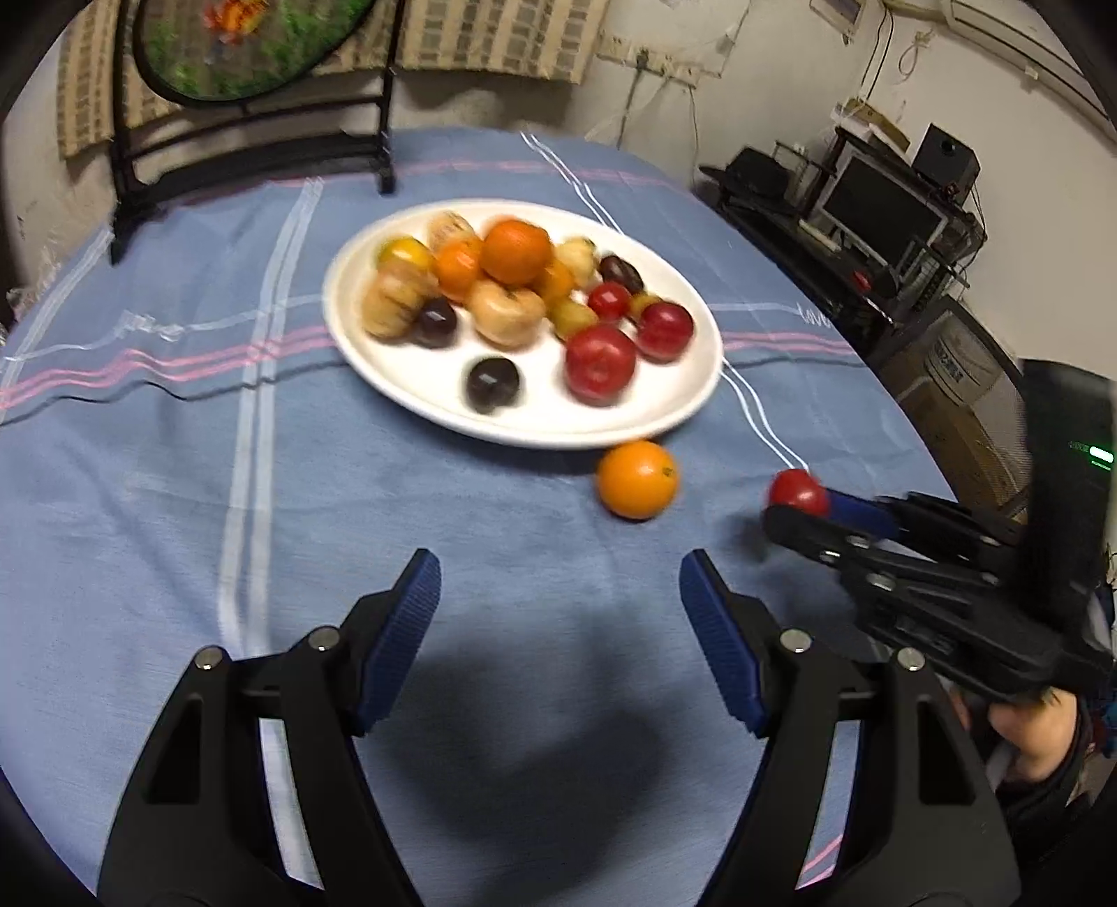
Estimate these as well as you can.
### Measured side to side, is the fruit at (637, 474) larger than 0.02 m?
yes

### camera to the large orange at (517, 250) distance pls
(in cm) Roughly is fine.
~22 cm

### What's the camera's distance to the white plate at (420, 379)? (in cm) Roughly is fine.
~22 cm

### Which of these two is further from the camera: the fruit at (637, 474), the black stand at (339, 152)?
the black stand

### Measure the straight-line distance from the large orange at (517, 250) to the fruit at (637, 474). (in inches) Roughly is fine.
~5 in

